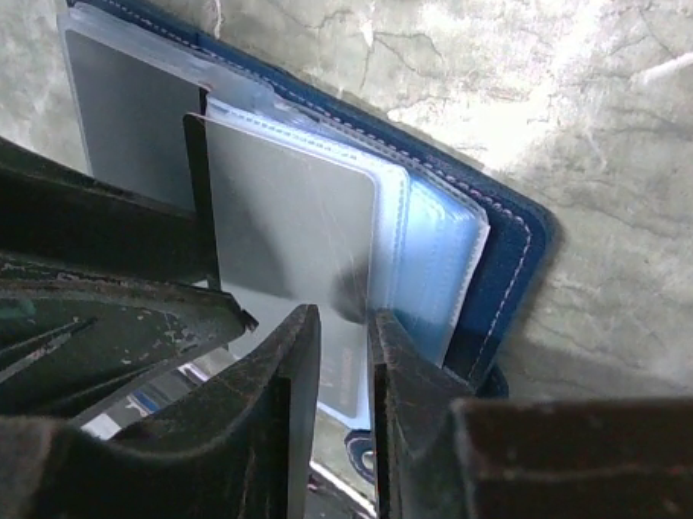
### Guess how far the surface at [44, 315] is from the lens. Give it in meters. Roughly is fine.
0.14 meters

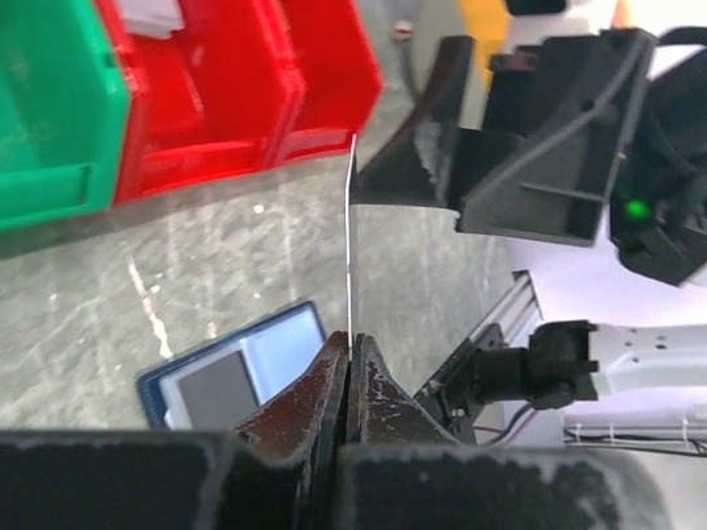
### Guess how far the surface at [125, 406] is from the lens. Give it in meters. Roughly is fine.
0.29 meters

